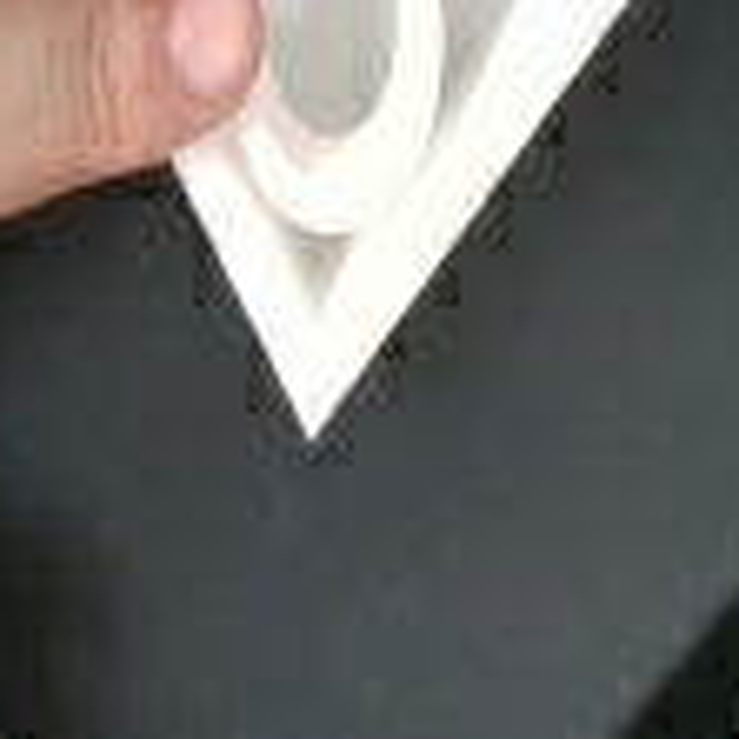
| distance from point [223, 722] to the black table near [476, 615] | 49 mm |
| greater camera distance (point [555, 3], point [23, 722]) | point [23, 722] |
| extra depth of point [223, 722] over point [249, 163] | 45 mm |
